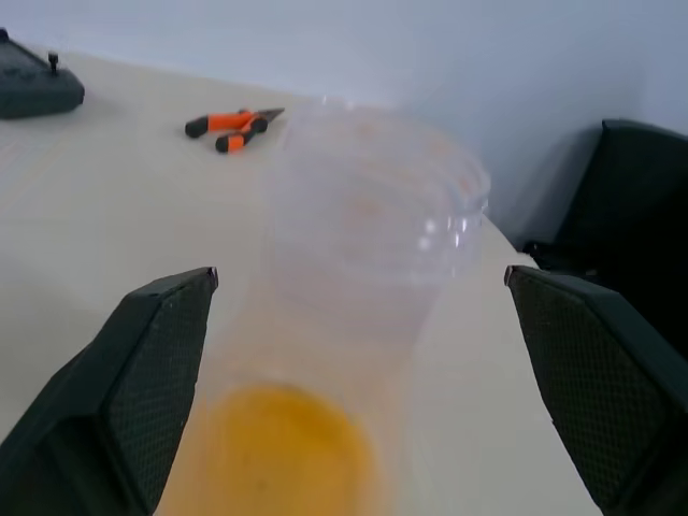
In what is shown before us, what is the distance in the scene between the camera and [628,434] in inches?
2.44

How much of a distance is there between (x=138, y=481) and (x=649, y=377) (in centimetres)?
7.6

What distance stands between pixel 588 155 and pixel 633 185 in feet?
0.406

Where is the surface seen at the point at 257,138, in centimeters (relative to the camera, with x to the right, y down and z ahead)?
(-9.7, -14.7, 53.5)

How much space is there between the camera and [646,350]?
0.062m

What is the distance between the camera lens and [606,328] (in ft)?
0.221

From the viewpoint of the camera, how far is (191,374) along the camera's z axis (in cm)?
8.4

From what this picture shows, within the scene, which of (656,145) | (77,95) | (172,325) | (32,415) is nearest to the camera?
(32,415)

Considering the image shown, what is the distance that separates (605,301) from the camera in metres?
0.072

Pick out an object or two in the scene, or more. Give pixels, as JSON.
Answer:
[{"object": "tall clear cup", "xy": [366, 231]}]

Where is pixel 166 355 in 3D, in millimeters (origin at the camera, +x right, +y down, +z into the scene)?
(-29, 17, 72)

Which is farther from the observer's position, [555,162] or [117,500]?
[555,162]

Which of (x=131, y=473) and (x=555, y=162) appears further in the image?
(x=555, y=162)

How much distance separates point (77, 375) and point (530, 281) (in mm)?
86

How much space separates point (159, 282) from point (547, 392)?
8.1 centimetres

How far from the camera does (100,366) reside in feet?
0.198

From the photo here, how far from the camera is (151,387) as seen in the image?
0.066 metres

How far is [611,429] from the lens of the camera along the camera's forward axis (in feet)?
0.214
